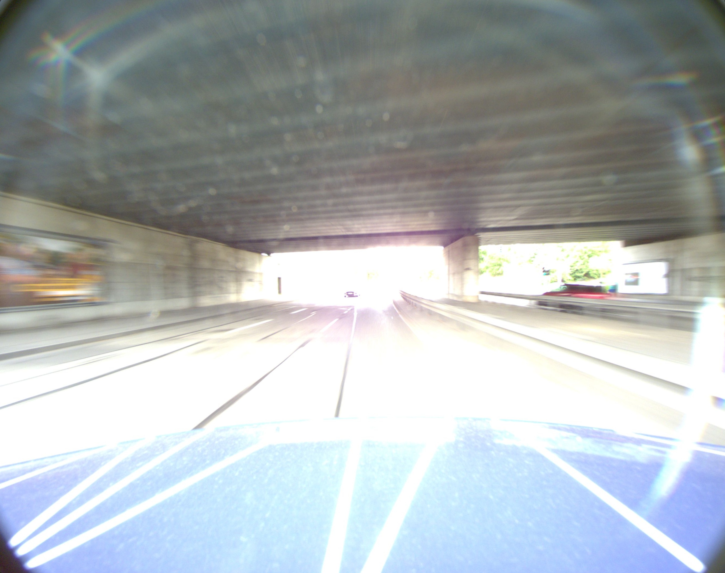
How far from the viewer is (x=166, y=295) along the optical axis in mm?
14928

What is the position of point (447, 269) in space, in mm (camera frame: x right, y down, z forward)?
(7537, -1801, 22957)

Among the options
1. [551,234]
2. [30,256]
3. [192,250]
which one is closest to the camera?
[30,256]

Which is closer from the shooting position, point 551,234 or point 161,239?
point 161,239

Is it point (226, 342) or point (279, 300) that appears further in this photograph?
point (279, 300)

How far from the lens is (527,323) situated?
882 centimetres

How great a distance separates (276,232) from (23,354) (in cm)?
1252

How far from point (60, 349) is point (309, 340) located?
6685 millimetres

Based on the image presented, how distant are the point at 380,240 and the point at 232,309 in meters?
13.3

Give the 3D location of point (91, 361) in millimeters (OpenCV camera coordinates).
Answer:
(-6509, 1716, 6071)

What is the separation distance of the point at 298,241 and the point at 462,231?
13.2m

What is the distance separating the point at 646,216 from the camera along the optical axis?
14.0 metres

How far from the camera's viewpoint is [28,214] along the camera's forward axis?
918 centimetres

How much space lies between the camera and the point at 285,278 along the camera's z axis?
34.4 metres

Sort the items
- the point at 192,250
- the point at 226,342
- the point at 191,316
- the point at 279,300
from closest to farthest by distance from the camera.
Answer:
1. the point at 226,342
2. the point at 191,316
3. the point at 192,250
4. the point at 279,300

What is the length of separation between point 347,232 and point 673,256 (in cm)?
2456

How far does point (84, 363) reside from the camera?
5.94 meters

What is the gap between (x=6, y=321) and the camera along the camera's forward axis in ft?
28.2

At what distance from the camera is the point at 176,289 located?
51.3 feet

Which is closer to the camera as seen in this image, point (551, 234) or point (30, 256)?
point (30, 256)

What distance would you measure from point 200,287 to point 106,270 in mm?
5955

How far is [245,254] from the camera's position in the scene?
2347cm

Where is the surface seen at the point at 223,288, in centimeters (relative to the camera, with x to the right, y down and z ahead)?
(-1115, -7, 2016)
